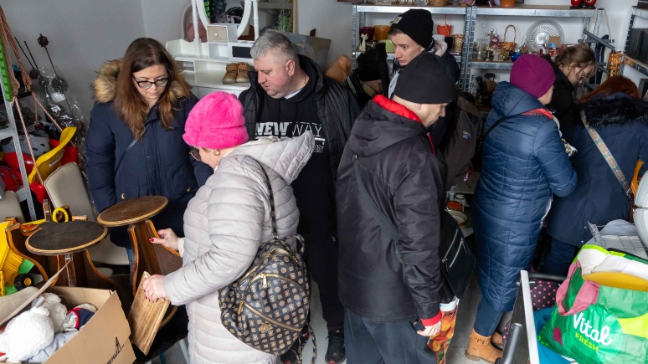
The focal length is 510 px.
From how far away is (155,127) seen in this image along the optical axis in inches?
88.2

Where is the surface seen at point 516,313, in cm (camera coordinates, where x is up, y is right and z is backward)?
(-44, 65, -169)

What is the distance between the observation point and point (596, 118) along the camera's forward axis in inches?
85.0

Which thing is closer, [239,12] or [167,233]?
[167,233]

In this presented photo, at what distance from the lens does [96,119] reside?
2.23 m

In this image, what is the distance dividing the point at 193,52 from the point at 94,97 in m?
1.51

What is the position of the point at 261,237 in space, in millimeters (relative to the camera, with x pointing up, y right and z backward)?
(-160, -180, -1483)

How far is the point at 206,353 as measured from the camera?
1620 millimetres

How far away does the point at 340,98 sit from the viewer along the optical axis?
2393mm

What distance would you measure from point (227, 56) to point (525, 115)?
7.31ft

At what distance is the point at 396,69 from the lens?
2765mm

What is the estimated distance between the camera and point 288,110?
237 centimetres

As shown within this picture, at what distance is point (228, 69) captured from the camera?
11.5ft

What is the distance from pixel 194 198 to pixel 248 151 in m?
0.24

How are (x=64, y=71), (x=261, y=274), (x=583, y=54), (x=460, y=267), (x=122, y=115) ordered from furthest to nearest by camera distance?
1. (x=64, y=71)
2. (x=583, y=54)
3. (x=122, y=115)
4. (x=460, y=267)
5. (x=261, y=274)

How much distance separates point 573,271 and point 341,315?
1.39 metres

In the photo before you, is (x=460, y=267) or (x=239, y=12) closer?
(x=460, y=267)

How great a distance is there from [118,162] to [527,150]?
1.72 m

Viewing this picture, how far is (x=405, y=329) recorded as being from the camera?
1719 mm

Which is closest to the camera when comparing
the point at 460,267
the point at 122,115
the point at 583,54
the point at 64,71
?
the point at 460,267

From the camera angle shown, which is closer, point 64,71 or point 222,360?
point 222,360

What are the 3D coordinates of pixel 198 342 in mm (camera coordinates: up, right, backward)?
(-517, -402, -1640)

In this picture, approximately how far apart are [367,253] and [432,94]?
53 centimetres
